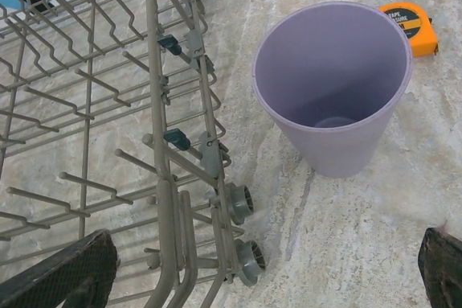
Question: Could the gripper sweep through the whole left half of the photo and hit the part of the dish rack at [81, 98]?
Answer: Yes

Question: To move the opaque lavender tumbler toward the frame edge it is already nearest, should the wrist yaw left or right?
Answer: Left

